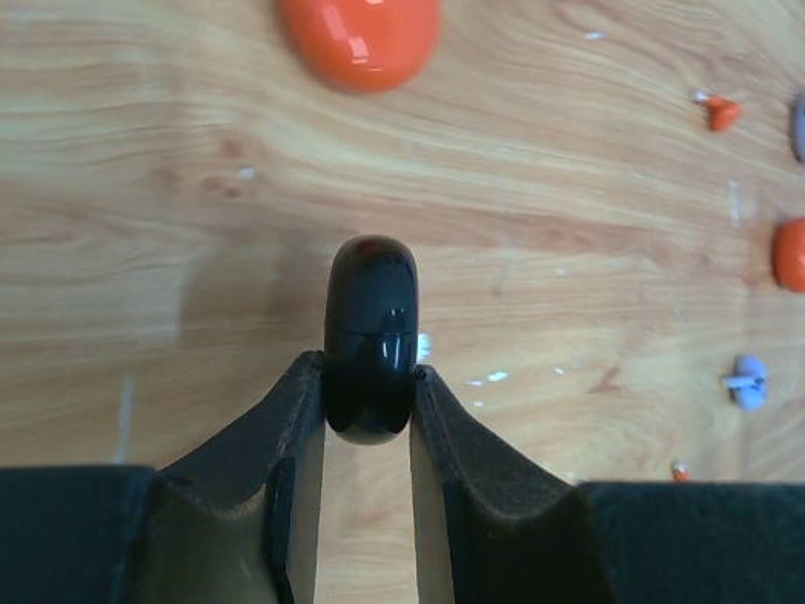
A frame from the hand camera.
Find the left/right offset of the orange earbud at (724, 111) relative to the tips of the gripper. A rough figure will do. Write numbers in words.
seven inches to the right
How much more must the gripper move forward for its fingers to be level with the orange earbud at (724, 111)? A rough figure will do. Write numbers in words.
eight inches
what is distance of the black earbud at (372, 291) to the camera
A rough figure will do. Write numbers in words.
five inches
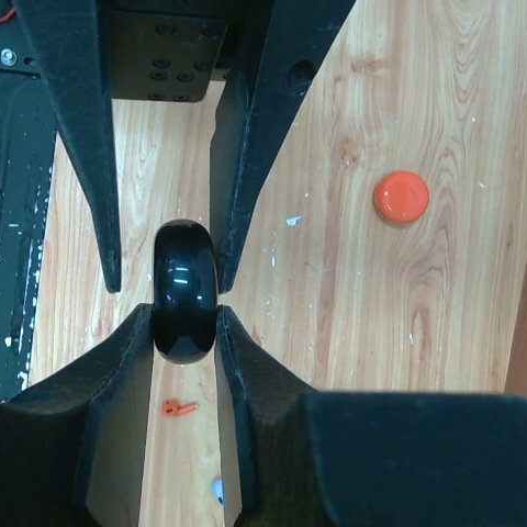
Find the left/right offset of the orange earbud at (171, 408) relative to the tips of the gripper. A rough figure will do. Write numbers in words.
one inch to the left
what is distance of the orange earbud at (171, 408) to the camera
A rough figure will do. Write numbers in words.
fifteen inches
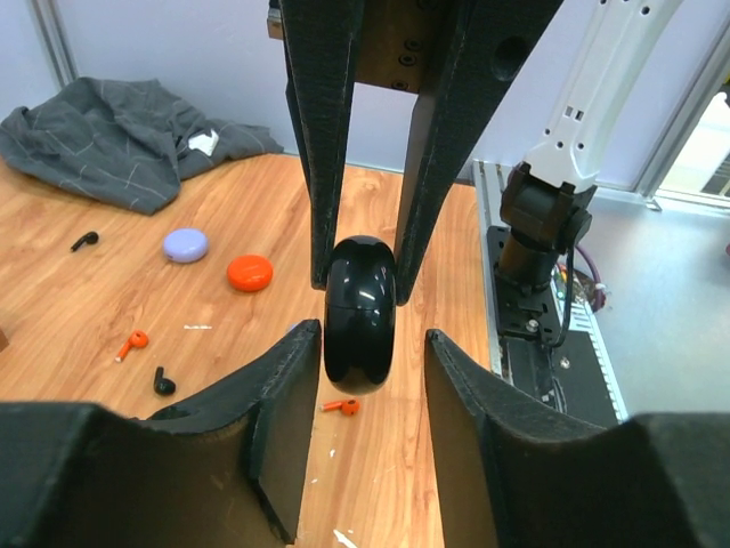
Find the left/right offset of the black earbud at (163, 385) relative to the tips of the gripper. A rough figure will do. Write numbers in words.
seven inches to the left
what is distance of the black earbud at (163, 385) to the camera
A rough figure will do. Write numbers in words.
fifteen inches
